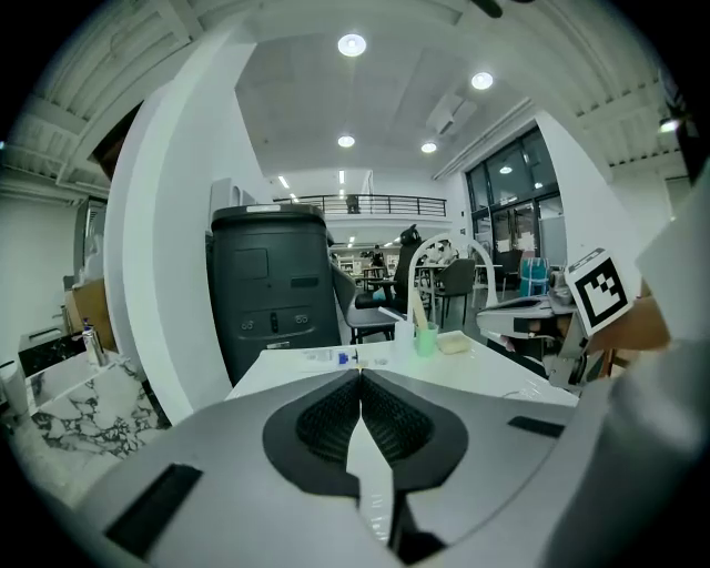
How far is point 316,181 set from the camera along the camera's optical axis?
18.484 ft

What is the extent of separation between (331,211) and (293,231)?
606.5 cm

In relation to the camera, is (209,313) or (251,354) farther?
(251,354)

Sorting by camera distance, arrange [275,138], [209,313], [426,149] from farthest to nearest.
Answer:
[426,149] → [275,138] → [209,313]

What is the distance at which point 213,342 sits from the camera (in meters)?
0.527

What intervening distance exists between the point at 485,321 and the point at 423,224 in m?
7.063

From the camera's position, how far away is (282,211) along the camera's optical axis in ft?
1.943

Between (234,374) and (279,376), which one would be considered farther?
(234,374)

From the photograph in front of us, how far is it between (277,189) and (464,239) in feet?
23.724

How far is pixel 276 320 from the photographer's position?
667mm

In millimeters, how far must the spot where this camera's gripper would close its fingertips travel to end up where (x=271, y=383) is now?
384

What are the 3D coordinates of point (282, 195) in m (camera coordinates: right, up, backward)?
(-2.924, 3.556, -5.789)

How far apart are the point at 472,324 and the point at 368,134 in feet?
19.937

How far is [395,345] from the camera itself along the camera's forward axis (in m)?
0.468

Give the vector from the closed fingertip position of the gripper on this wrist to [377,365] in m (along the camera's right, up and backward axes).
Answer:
(0.052, -0.175, -0.342)

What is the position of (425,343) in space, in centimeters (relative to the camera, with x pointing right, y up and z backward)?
(20.3, -17.0, -46.2)

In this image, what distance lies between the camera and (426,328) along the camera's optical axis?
48.7 centimetres

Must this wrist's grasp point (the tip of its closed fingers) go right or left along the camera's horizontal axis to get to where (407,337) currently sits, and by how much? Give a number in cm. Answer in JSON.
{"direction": "right", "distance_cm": 13.5}

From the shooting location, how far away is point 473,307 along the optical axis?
8.387 ft

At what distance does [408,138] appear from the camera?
442.9cm

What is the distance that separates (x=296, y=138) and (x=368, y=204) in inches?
136.30

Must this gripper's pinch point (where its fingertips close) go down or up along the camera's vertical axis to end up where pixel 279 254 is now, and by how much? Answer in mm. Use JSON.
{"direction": "up", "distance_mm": 186}

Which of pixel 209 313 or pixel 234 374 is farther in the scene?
pixel 234 374

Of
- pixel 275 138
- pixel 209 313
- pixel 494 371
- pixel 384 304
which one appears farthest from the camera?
pixel 275 138

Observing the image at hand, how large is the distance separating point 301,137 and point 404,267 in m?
5.733

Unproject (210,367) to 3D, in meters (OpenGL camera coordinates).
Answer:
(-0.556, -0.310, -0.477)

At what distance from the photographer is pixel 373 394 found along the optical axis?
3.58 inches
